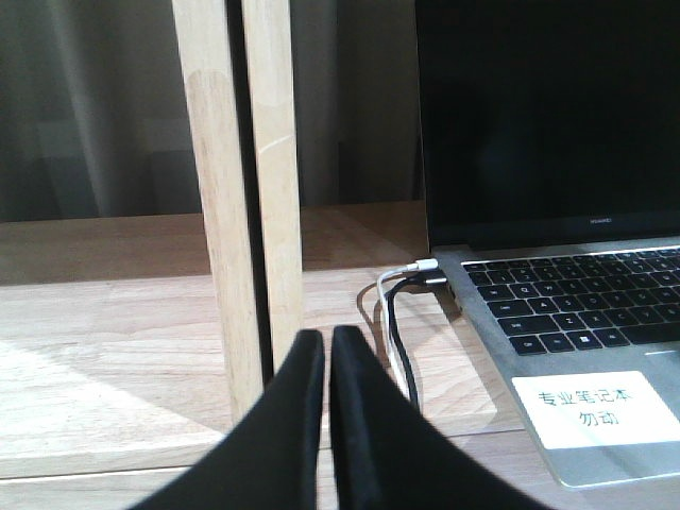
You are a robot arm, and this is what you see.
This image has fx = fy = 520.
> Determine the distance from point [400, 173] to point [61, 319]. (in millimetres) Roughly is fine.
roughly 404 millimeters
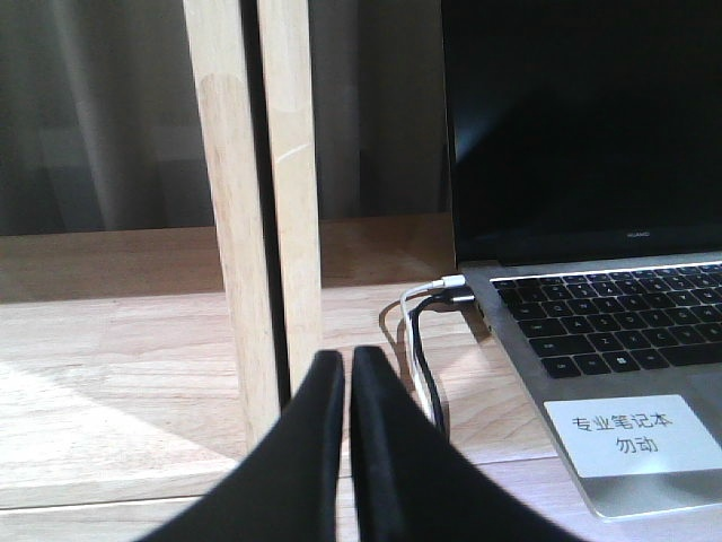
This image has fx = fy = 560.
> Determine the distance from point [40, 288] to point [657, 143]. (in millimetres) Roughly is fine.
roughly 506 millimeters
